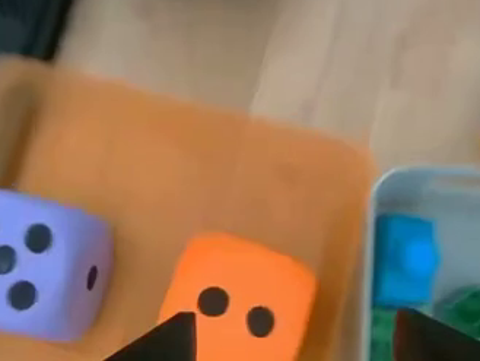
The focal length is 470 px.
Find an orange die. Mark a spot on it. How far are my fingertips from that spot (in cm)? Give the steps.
Where the fingertips would meet: pixel (292, 325), depth ~ 11.0 cm
Orange die: pixel (234, 314), depth ~ 25.7 cm
Ahead = object depth - fingertip depth = 25.7 - 11.0 = 14.7 cm
Right of the fingertips ~ -1.8 cm
Down from the fingertips ~ 2.0 cm
Total distance = sqrt(ahead**2 + right**2 + down**2) = sqrt(14.7**2 + (-1.8)**2 + 2.0**2) = 14.9 cm
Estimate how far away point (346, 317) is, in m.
0.334
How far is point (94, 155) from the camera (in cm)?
35.2
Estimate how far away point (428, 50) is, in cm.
36.7
